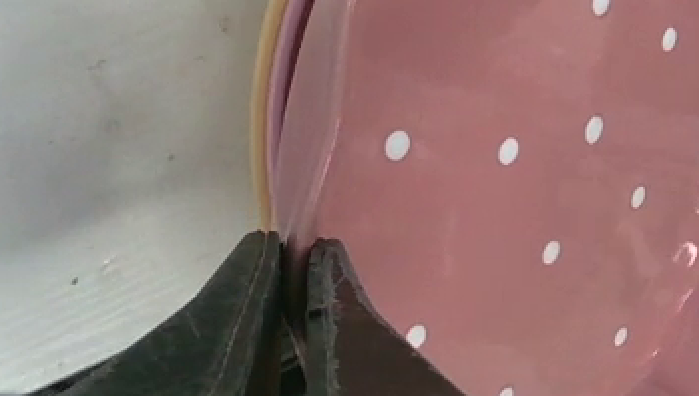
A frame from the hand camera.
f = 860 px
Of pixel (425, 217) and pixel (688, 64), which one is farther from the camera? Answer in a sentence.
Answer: As for pixel (688, 64) and pixel (425, 217), the farther away is pixel (688, 64).
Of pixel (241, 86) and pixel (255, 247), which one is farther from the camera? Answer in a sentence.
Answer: As for pixel (255, 247) and pixel (241, 86), the farther away is pixel (241, 86).
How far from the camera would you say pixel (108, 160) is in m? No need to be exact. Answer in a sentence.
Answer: The distance from the camera to pixel (108, 160) is 0.21 m.
